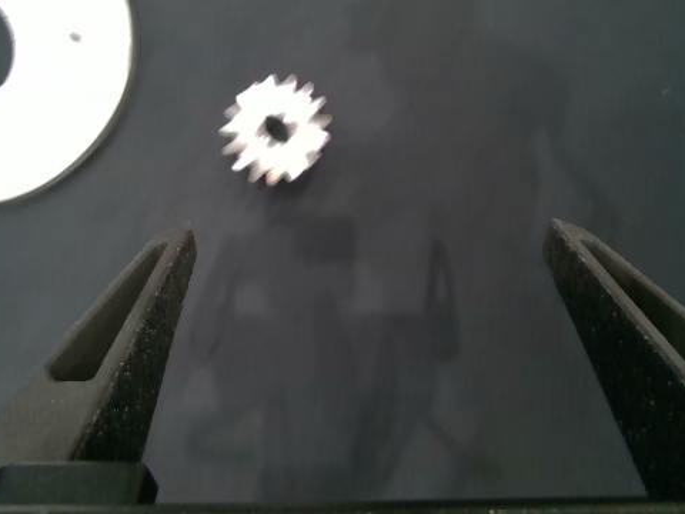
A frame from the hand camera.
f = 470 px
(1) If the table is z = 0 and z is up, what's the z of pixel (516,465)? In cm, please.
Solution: 0.0 cm
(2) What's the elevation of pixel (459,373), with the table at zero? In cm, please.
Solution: 0.0 cm
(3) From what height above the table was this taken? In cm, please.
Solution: 22.3 cm
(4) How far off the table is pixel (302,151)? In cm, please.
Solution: 2.3 cm
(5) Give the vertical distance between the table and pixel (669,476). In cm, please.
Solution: 15.0 cm
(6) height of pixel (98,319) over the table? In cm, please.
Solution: 13.1 cm
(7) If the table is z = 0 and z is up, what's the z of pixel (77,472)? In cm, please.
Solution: 16.2 cm
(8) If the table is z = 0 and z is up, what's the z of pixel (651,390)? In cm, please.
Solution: 14.6 cm
